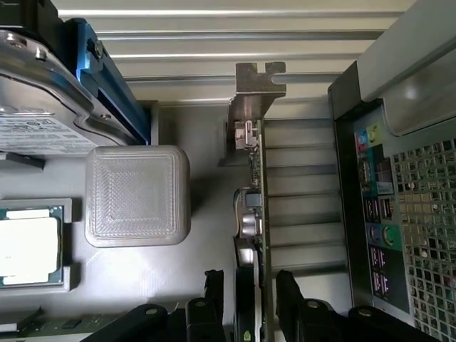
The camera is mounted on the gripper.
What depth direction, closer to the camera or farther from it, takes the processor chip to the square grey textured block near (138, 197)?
closer
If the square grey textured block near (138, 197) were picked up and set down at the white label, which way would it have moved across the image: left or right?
left
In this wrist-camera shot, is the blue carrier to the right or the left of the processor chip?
right
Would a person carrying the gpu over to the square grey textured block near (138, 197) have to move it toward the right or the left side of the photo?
left
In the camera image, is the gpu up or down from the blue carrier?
down
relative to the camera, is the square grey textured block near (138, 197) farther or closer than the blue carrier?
closer
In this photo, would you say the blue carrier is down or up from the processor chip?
up
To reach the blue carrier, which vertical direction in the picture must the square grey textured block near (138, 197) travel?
up
